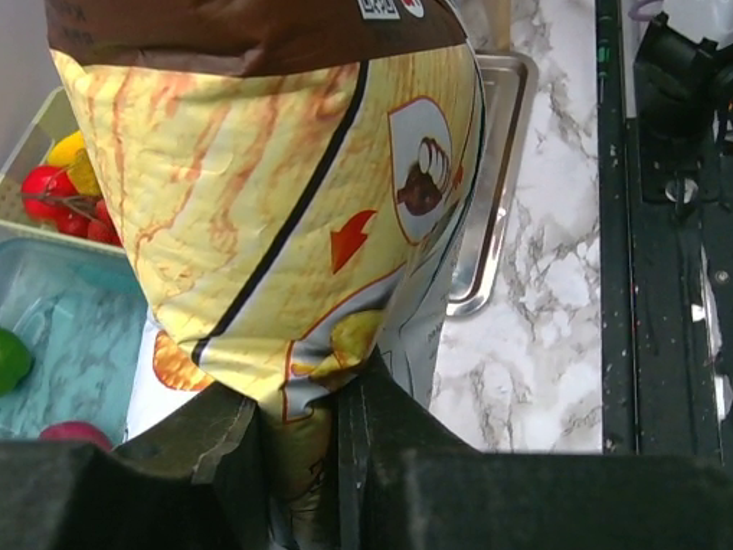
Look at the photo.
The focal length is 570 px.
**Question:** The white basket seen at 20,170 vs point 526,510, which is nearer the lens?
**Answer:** Point 526,510, I think.

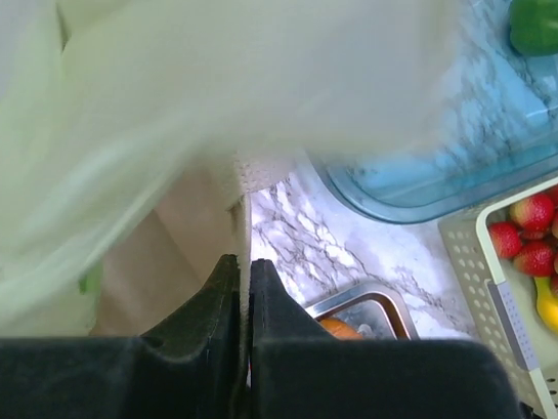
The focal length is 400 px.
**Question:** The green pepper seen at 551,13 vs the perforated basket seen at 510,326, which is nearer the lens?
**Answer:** The perforated basket, I think.

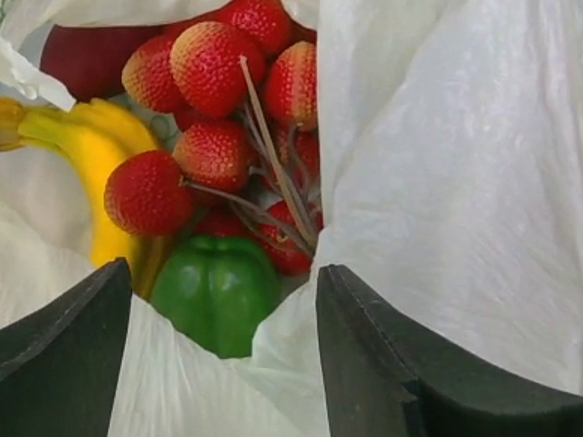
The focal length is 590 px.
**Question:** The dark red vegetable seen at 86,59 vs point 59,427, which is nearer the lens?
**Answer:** Point 59,427, I think.

